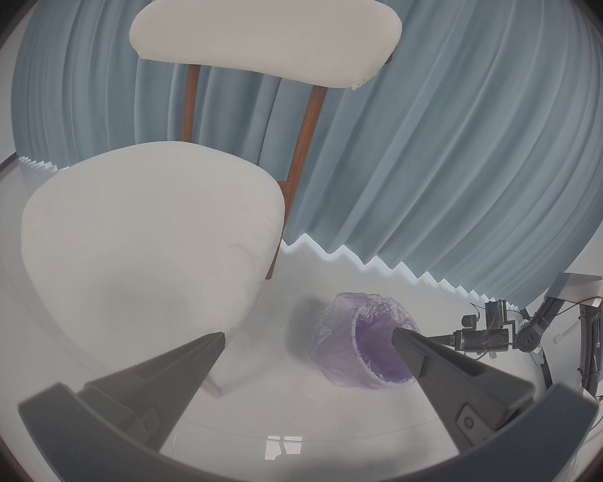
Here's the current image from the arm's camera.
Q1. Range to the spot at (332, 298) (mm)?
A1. roughly 702 millimeters

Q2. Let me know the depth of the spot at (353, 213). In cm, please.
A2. roughly 69.5 centimeters

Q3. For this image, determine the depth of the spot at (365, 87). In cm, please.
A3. roughly 44.4 centimeters

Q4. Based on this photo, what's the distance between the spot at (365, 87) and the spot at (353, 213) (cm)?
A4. roughly 45.0 centimeters

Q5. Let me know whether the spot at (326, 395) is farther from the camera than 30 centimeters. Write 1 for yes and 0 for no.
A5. 1

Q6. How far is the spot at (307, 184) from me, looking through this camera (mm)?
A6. roughly 618 millimeters

